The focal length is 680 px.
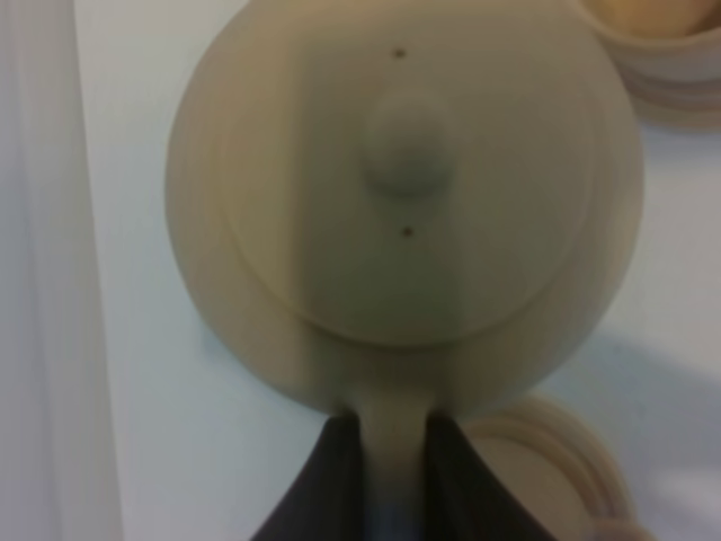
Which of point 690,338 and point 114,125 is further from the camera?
point 114,125

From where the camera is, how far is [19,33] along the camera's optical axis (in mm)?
333

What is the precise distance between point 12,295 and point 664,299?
0.974 feet

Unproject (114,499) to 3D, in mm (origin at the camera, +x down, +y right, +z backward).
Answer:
(108, -121, -330)

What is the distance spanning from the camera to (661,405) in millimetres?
207

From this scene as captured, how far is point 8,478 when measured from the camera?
361mm

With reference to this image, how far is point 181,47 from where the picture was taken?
285 millimetres

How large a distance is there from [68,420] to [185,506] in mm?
82

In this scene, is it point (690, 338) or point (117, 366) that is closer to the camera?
point (690, 338)

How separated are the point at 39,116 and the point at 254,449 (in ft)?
0.632

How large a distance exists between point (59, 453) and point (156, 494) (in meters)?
0.060

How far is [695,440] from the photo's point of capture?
202mm

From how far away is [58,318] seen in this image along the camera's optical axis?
34.2 centimetres

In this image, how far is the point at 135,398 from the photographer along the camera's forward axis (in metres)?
0.320

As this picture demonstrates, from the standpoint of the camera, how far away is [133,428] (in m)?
0.321

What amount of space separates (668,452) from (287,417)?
0.439 feet

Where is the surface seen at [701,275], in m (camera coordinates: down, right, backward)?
(0.000, 0.097, -0.199)

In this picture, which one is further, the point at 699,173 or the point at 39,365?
the point at 39,365

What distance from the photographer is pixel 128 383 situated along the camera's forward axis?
1.062 feet

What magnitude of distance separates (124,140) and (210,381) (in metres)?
0.119

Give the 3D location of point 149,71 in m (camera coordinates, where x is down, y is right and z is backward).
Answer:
(-0.089, -0.096, -0.303)
